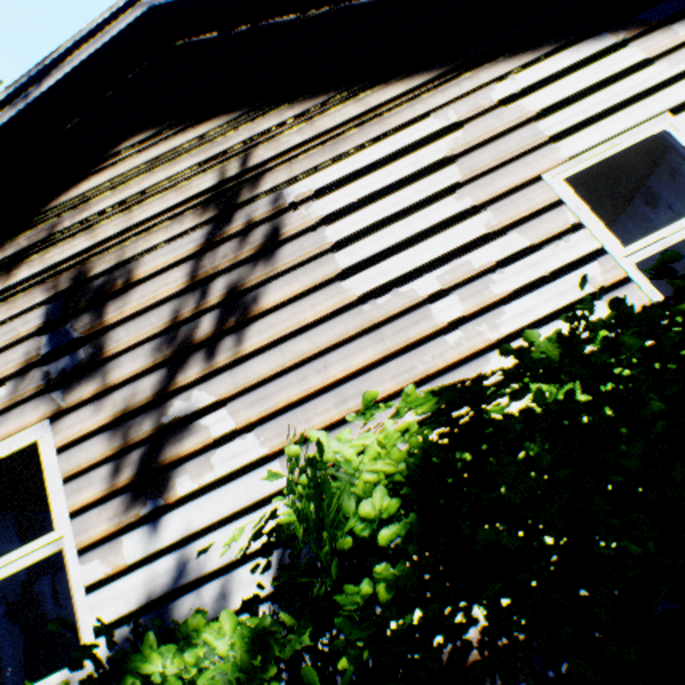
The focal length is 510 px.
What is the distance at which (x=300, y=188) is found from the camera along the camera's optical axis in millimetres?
3963

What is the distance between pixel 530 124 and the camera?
12.9 feet

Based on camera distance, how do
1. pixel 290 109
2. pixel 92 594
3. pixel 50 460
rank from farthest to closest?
pixel 290 109, pixel 50 460, pixel 92 594

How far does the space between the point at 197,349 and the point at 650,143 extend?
5598 millimetres

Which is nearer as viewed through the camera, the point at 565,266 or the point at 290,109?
the point at 565,266

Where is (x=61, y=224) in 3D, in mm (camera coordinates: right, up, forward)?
(-2422, 1006, 4080)

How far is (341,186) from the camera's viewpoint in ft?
12.9

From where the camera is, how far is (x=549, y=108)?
397cm

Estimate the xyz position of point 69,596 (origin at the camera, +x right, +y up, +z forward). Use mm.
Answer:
(-4066, -3722, 7688)

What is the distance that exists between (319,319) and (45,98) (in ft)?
10.1

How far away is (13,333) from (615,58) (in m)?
5.22

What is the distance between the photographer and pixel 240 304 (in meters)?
3.71

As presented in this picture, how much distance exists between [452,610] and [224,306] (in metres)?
2.30

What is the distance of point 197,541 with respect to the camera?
326cm

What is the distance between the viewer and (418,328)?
11.6 feet

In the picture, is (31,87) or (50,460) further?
(31,87)

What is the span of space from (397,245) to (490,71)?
177cm

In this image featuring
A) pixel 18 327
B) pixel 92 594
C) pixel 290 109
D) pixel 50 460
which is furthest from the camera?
pixel 290 109

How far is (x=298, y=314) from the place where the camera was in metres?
3.65

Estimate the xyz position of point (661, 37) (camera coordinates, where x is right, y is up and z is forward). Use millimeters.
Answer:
(2492, 2409, 4065)

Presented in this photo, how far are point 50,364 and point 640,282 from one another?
4147 millimetres

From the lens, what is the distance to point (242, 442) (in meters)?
3.42
